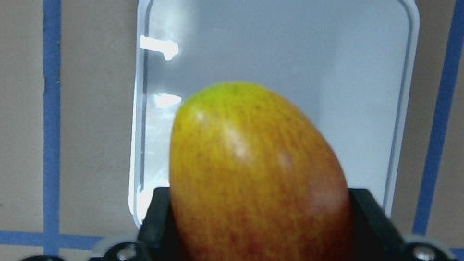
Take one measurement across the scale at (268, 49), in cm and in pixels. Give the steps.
True size ≈ 14.3 cm
Endpoints: (137, 41), (413, 58)
Size in pixels = √((413 − 137)² + (58 − 41)²) = 277 px
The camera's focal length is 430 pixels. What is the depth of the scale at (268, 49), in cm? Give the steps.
Distance = focal length × true size / size in pixels = 430 × 14.3 / 277 = 22.2 cm
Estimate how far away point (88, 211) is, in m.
0.266
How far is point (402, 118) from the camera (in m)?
0.229
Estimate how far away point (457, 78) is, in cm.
26.5
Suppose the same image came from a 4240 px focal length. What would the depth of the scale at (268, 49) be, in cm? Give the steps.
Distance = focal length × true size / size in pixels = 4240 × 14.3 / 277 = 218.9 cm
